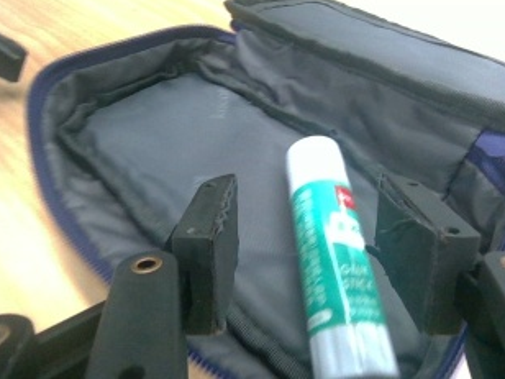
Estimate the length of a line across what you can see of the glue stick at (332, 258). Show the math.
Physical size ~ 2.3 cm
Edge pixels: (299, 264), (366, 254)
Apparent size = sqrt((366 - 299)**2 + (264 - 254)**2) = 68 px
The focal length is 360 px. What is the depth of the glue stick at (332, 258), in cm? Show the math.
Distance = focal length * physical size / apparent size = 360 * 2.3 / 68 = 12.2 cm
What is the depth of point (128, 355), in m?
0.049
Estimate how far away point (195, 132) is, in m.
0.195
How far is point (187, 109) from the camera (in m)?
0.206
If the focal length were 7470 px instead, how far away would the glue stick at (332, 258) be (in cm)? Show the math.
Distance = focal length * physical size / apparent size = 7470 * 2.3 / 68 = 252.7 cm
